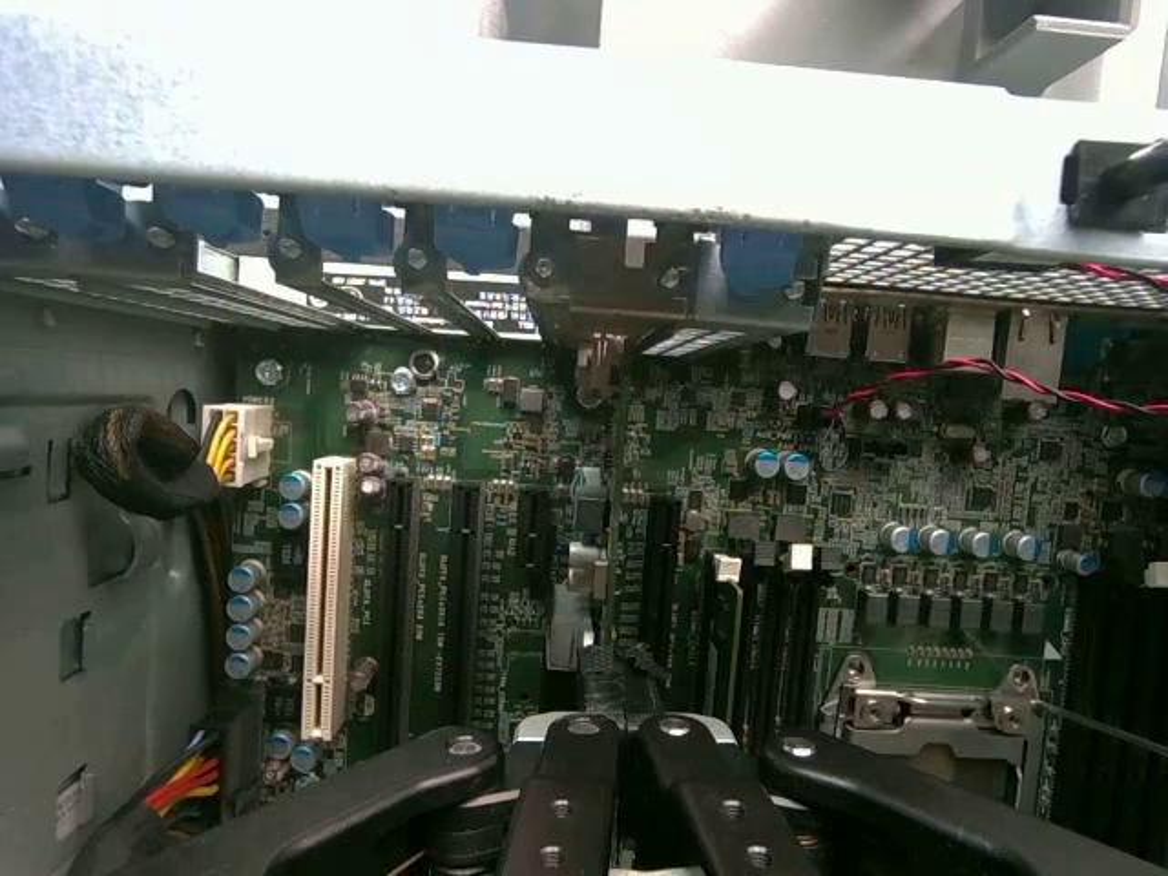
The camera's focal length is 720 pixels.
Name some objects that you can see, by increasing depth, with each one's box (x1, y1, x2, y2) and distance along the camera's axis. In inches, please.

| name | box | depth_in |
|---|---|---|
| black cable bundle | [75, 405, 219, 520] | 6.5 |
| green motherboard | [234, 338, 1121, 794] | 9.0 |

